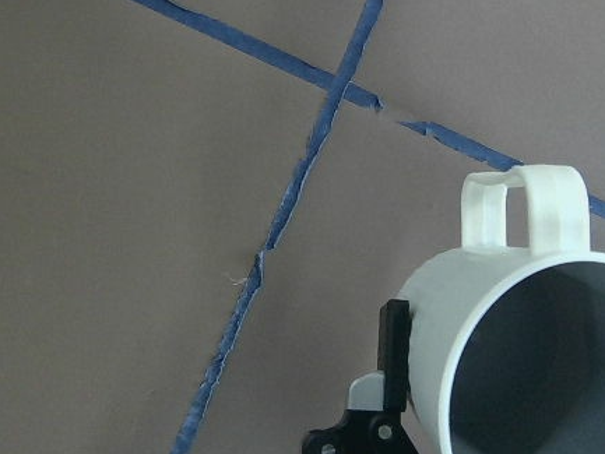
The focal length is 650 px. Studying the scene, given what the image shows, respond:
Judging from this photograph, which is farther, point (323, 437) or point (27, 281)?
point (27, 281)

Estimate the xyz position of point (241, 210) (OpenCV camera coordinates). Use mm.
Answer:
(-35, -10, 374)

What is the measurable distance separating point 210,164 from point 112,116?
5.8cm

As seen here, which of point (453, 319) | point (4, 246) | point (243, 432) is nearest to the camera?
point (453, 319)

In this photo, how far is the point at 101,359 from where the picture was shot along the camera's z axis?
37.5 cm

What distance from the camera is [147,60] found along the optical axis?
36.0 cm

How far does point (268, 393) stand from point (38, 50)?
228 mm

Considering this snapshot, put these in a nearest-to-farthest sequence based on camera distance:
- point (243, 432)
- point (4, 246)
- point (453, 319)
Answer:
1. point (453, 319)
2. point (4, 246)
3. point (243, 432)

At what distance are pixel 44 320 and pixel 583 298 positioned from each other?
0.928 feet

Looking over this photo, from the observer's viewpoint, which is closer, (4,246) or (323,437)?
(323,437)

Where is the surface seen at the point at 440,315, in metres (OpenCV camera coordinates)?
(0.040, 0.026, 0.187)

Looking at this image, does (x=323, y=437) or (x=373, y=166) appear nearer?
(x=323, y=437)

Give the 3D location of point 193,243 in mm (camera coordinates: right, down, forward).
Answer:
(-61, 9, 373)

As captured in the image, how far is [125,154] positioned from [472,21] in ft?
0.703

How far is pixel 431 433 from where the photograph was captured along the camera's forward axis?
177mm

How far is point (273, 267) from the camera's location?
1.244 feet

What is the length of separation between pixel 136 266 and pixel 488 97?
227mm

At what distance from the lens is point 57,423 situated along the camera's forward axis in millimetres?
377

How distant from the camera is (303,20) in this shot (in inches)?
14.39

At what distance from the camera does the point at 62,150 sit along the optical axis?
1.185 feet

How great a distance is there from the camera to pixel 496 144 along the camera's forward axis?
0.384m

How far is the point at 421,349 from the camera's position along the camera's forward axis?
190mm

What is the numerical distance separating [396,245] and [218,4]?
6.69 inches
